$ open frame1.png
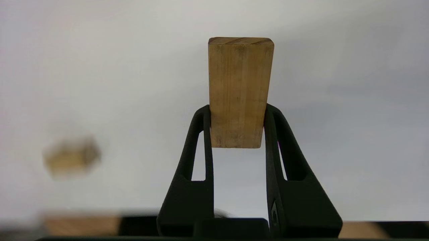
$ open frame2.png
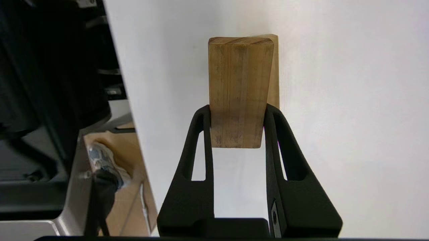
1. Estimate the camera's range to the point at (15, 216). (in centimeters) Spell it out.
twenty-two centimetres
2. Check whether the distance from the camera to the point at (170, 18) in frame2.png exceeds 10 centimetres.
yes
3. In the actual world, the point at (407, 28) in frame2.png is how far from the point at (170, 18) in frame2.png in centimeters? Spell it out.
twenty-two centimetres
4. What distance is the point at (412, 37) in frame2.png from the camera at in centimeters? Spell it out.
twenty-one centimetres
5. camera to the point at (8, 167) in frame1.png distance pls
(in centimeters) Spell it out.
thirty-seven centimetres
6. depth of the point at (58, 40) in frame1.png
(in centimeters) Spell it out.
twenty-seven centimetres
